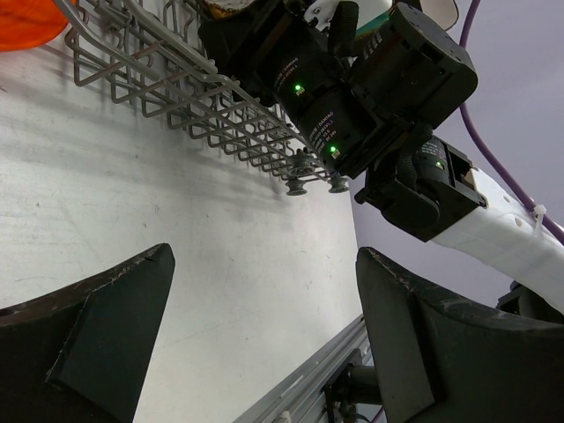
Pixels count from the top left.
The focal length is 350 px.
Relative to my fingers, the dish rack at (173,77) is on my left.
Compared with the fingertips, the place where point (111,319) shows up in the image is lower.
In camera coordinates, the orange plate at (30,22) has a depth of 19 cm.
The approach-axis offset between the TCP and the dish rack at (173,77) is 13 cm.
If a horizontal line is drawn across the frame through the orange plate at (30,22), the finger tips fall below it.
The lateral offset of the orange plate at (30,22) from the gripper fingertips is 13 cm left.
